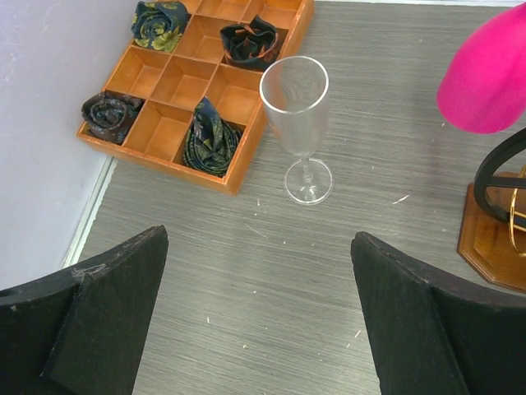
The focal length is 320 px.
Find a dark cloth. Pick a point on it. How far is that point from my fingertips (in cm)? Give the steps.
Where the fingertips would meet: pixel (258, 236), depth ≈ 14.9 cm
Dark cloth: pixel (212, 140), depth ≈ 42.9 cm
Ahead = object depth - fingertip depth = 42.9 - 14.9 = 28.0 cm
Right of the fingertips ≈ -6.5 cm
Down from the fingertips ≈ -9.5 cm
Total distance = sqrt(ahead^2 + right^2 + down^2) = sqrt(28.0^2 + (-6.5)^2 + (-9.5)^2) = 30.3 cm
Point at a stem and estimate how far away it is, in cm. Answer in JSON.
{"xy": [307, 176], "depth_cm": 43.7}
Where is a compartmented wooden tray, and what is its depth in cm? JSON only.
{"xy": [173, 81], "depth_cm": 51.8}
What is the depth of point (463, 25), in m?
0.48
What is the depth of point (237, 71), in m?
0.47
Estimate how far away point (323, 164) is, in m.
0.45
